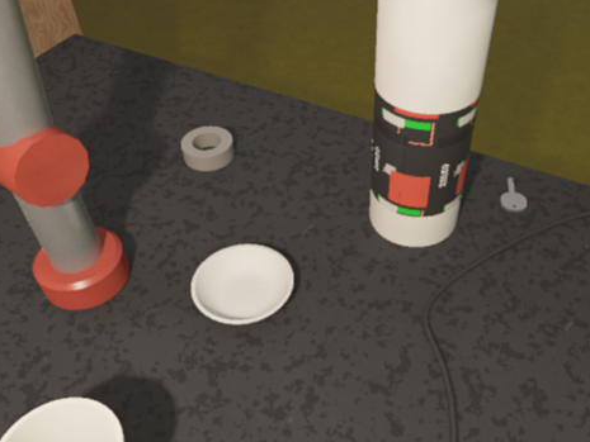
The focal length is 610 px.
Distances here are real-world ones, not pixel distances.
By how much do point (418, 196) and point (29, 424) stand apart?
34.7 centimetres

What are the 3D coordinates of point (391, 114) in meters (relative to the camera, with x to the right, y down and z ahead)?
(0.079, -0.087, 0.494)

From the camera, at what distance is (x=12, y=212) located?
654 millimetres

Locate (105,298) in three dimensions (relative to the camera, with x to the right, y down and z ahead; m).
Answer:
(-0.167, 0.069, 0.555)

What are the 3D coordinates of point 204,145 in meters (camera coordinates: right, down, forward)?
(-0.102, -0.087, 0.712)

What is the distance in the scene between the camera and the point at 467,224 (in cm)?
60.2

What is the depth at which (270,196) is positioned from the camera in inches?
25.50

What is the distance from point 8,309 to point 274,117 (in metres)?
0.361

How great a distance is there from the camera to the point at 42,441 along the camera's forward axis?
407 mm

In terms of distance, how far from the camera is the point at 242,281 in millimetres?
563

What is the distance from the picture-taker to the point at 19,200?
0.487 metres

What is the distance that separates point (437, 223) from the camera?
22.30 inches

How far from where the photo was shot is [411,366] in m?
0.493

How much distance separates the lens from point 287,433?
1.508 feet
